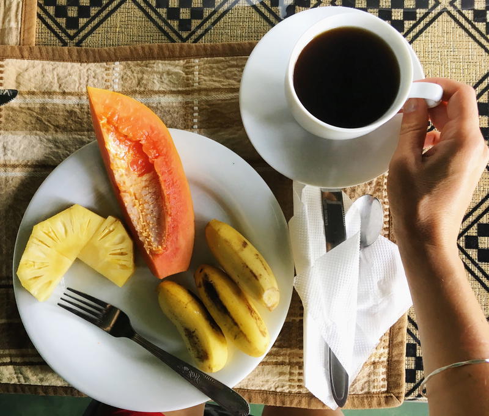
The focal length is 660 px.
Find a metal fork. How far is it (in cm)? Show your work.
Location: (126, 330)
Edge pixels: (63, 293), (249, 412)
Size in the image = sqrt((249 - 63)^2 + (412 - 293)^2) = 221 px
Actual size: about 18.4 cm
Depth = focal length * actual size / size in the image = 660 * 18.4 / 221 = 55.0 cm
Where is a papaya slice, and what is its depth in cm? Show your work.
Location: (146, 178)
Edge pixels: (107, 90), (181, 270)
Size in the image = sqrt((181 - 107)^2 + (270 - 90)^2) = 195 px
Actual size: about 15.9 cm
Depth = focal length * actual size / size in the image = 660 * 15.9 / 195 = 53.8 cm
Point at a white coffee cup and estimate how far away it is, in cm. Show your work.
Location: (402, 62)
Edge pixels: (285, 90), (412, 65)
Size in the image = sqrt((412 - 285)^2 + (90 - 65)^2) = 129 px
Actual size: about 9.7 cm
Depth = focal length * actual size / size in the image = 660 * 9.7 / 129 = 49.6 cm
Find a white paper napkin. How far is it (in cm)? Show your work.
Location: (341, 292)
Edge pixels: (319, 189), (334, 407)
Size in the image = sqrt((334 - 319)^2 + (407 - 189)^2) = 219 px
Actual size: about 18.8 cm
Depth = focal length * actual size / size in the image = 660 * 18.8 / 219 = 56.7 cm
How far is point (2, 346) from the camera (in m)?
0.596
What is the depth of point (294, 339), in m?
0.595
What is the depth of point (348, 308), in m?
0.553
